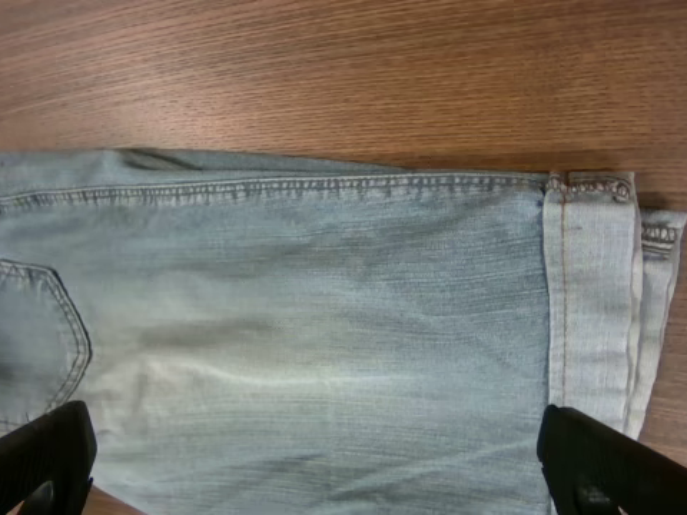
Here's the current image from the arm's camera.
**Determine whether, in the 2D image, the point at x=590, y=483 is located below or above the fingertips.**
In the 2D image, the point at x=590, y=483 is below the fingertips.

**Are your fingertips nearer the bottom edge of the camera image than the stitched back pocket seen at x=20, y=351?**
Yes.

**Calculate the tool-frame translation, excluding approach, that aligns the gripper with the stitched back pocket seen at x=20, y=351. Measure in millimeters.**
It's 228 millimeters left and 135 millimeters down in the gripper's frame.

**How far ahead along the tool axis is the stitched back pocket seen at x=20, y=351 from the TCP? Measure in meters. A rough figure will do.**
Approximately 0.21 meters.

